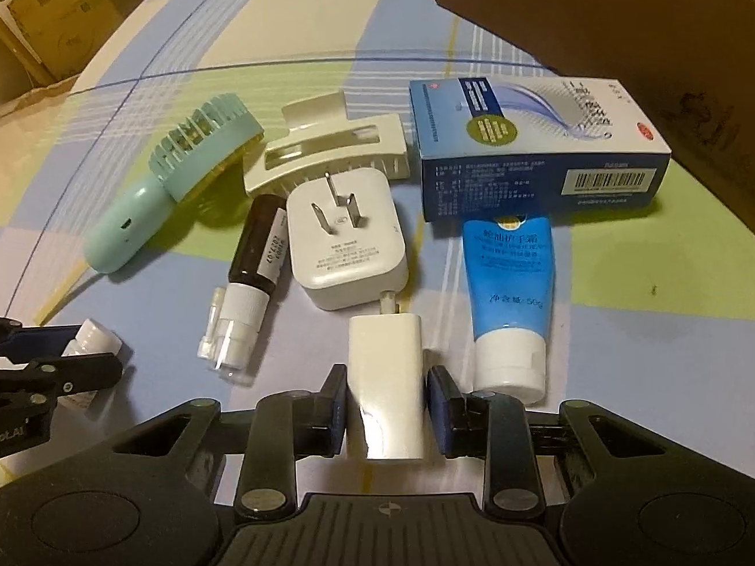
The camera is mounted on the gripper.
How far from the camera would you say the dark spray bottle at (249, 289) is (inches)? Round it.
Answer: 7 in
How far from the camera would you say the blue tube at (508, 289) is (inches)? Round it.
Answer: 7 in
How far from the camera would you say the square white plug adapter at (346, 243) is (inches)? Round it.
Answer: 7 in
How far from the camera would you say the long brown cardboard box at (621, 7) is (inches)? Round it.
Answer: 7 in
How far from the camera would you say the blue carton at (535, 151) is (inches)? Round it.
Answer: 7 in
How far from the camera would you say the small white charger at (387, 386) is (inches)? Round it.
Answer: 5 in
